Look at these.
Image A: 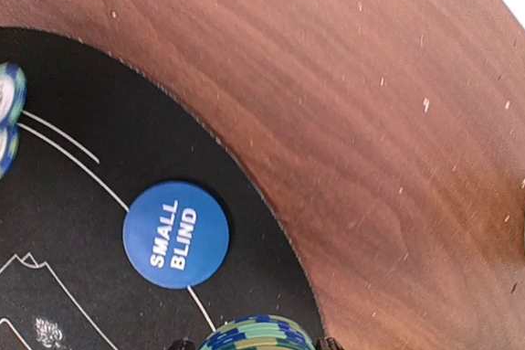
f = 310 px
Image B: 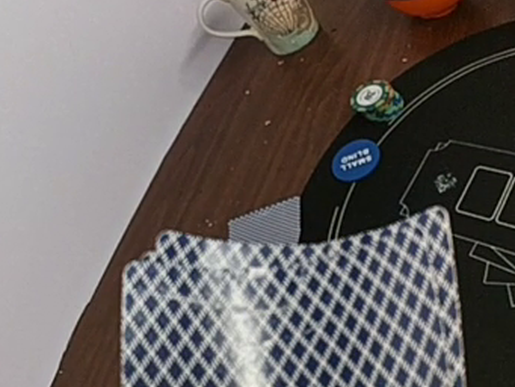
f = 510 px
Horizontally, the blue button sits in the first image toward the left.
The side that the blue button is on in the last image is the right.
